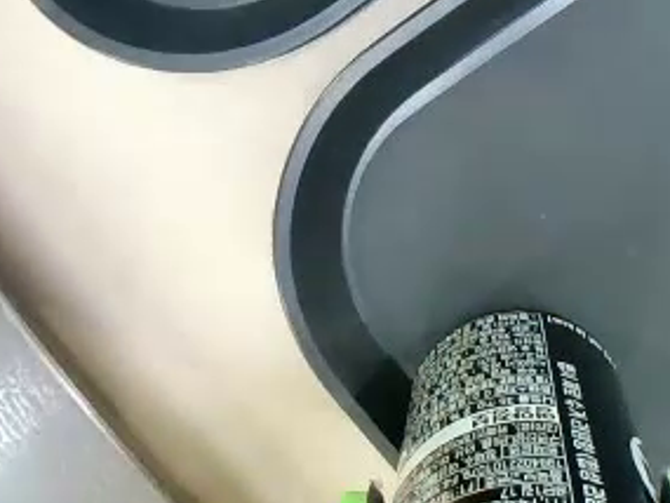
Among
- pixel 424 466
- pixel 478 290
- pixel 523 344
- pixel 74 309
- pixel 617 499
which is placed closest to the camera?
pixel 617 499

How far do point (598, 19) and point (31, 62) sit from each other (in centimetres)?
14.5

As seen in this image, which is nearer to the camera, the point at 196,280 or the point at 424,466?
the point at 424,466

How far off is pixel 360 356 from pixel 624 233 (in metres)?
0.073

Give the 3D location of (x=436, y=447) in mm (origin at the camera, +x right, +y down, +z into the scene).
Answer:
(19, 38, 162)

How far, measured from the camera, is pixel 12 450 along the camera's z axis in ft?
0.816

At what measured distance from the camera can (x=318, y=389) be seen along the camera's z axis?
22.7 centimetres

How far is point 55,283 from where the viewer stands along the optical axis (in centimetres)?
23.2

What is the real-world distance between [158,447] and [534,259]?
120mm

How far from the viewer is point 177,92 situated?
21.2cm

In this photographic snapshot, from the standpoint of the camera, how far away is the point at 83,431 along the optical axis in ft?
0.792

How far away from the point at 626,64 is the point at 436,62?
0.045 metres

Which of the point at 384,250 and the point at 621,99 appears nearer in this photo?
the point at 621,99

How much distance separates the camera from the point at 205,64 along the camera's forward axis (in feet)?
0.674

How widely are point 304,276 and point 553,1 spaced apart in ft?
0.293

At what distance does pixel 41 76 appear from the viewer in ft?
0.712

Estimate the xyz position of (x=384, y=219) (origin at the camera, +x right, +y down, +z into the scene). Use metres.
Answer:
(0.012, -0.008, 0.208)

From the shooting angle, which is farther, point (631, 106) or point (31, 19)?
point (31, 19)

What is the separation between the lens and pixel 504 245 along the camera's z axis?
20.5 centimetres

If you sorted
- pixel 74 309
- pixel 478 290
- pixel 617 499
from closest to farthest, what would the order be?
pixel 617 499 → pixel 478 290 → pixel 74 309

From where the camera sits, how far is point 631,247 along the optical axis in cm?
19.9

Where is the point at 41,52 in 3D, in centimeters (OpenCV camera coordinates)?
(-8.0, -5.2, 21.5)

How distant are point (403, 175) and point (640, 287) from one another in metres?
0.065
